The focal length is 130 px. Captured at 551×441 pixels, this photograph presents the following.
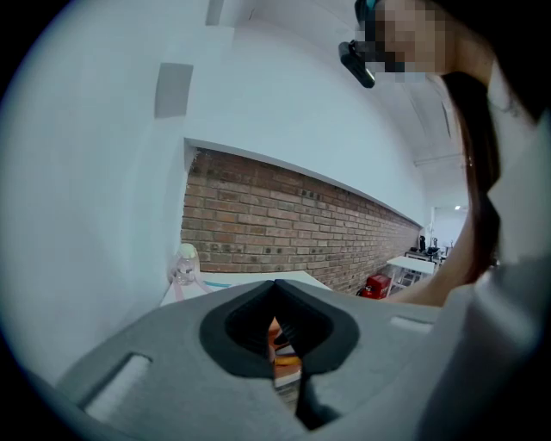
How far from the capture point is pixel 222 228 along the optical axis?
702 mm

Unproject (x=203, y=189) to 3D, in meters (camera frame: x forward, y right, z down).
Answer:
(0.650, -0.389, -0.163)

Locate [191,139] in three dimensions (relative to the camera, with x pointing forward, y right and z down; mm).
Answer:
(483, -383, -368)

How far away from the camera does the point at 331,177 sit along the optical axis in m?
0.82

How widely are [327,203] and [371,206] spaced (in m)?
0.76

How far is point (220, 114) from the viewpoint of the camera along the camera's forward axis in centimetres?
51.7

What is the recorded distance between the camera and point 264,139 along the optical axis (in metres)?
0.62

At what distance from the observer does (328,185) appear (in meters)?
1.00

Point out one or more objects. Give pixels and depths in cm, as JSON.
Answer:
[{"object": "wall", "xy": [285, 223], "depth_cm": 86.0}]

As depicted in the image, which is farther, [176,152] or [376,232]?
[376,232]

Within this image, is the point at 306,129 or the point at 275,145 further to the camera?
the point at 306,129

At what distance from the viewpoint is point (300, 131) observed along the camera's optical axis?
0.71m

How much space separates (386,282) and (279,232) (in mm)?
1746

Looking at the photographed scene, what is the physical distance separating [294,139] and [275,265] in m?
0.81

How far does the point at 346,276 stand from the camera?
1.19 meters

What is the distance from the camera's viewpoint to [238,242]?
2.427ft

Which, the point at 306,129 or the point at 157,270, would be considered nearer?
the point at 157,270

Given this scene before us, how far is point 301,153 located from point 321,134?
26.1 centimetres
